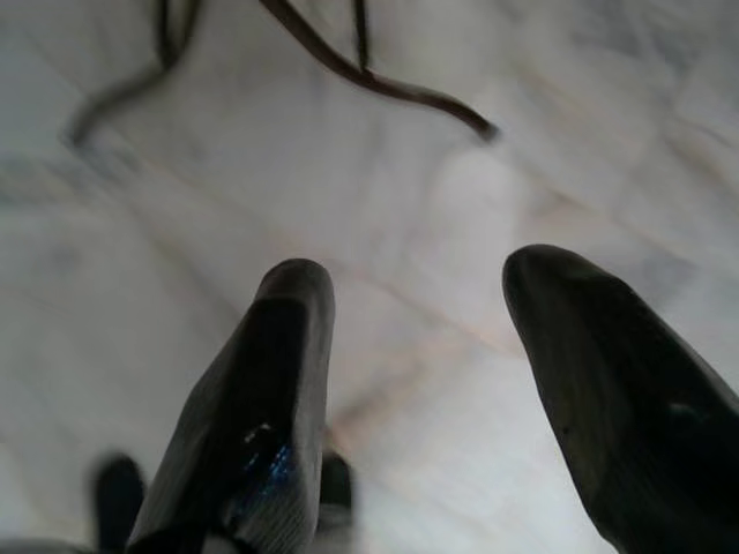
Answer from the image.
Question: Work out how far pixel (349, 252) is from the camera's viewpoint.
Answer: 68.7cm.

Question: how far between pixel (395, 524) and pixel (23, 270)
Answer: 67.4cm.

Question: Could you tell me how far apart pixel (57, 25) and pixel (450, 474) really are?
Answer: 99.1cm.

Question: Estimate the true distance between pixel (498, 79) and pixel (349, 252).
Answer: 40.6cm.

